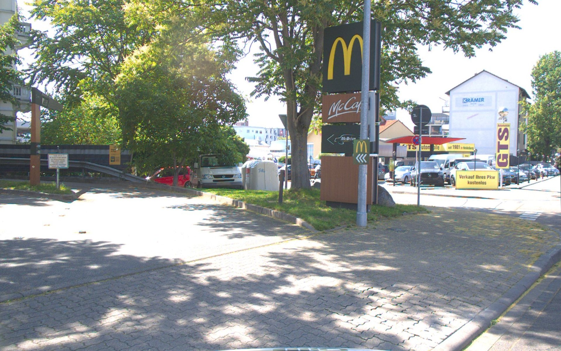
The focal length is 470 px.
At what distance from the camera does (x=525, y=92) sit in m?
74.1

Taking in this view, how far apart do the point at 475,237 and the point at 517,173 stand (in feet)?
112

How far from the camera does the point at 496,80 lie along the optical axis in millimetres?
72902

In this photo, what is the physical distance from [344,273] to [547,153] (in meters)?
73.7

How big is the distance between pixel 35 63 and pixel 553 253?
1983cm

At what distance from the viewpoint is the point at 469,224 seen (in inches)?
427

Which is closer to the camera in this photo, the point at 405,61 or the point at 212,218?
the point at 212,218

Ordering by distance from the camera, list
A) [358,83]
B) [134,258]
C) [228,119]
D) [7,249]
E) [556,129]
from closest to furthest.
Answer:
[134,258] → [7,249] → [358,83] → [228,119] → [556,129]

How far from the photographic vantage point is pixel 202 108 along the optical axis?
2191 cm

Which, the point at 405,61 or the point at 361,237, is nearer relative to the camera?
the point at 361,237

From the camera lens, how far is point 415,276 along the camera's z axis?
5938 mm

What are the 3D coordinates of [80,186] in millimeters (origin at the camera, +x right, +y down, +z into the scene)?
(-8097, 504, 18673)

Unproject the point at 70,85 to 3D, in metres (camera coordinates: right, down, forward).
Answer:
(-10.05, -3.90, 22.12)

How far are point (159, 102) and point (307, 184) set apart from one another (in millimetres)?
7695

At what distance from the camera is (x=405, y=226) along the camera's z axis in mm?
9949

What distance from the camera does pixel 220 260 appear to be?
6.40 metres

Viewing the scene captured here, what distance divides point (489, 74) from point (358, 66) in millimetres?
70066

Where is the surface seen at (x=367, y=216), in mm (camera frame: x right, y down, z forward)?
(1851, 945, 10667)

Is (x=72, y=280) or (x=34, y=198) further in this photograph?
(x=34, y=198)

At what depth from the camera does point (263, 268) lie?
608 cm

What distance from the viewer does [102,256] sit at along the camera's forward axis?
6413 millimetres

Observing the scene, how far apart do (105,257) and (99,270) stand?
0.78 metres

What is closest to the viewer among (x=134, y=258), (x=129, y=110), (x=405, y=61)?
(x=134, y=258)
